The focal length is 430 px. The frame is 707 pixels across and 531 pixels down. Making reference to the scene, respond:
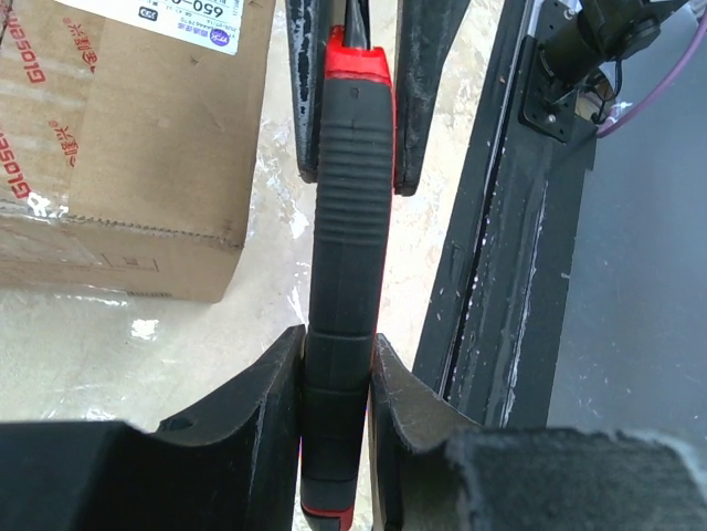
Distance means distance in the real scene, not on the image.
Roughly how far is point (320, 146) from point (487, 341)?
0.372 meters

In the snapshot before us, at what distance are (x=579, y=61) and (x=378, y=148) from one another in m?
0.507

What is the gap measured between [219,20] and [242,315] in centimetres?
22.2

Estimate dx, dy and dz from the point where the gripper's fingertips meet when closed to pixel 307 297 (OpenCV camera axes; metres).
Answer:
(-0.038, 0.000, 0.224)

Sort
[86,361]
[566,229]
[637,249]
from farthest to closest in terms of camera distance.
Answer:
[637,249] > [566,229] > [86,361]

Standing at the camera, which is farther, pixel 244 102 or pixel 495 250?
pixel 495 250

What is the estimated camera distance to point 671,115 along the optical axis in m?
0.603

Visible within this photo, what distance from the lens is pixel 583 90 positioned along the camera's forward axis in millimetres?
540

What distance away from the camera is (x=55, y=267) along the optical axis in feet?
0.743

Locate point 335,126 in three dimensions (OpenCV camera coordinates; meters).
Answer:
(-0.005, -0.030, 0.090)

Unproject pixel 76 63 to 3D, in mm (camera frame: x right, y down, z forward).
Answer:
(-107, -77, 160)

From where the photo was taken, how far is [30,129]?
150 millimetres

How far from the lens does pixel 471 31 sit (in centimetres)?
50.4

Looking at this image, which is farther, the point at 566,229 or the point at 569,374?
the point at 566,229

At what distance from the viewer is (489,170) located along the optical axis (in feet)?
1.557

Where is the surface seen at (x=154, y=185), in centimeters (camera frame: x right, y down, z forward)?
(-7.9, -3.2, 16.4)

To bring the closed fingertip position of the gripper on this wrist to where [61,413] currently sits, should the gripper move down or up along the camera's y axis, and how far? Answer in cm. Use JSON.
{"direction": "down", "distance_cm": 7.5}

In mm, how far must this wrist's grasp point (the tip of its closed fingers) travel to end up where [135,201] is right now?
92

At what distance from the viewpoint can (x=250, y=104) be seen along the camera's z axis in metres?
0.186

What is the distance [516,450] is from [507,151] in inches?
19.72

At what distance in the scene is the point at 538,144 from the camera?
1.643 ft

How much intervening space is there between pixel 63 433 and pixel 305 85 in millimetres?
81

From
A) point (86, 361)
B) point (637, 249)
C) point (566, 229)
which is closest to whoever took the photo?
point (86, 361)

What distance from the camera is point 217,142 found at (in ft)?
0.581

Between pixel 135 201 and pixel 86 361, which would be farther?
pixel 86 361

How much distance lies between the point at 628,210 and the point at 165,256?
544 millimetres

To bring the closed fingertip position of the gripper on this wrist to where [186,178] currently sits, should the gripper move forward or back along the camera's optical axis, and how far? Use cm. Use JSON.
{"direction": "forward", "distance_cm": 2.1}
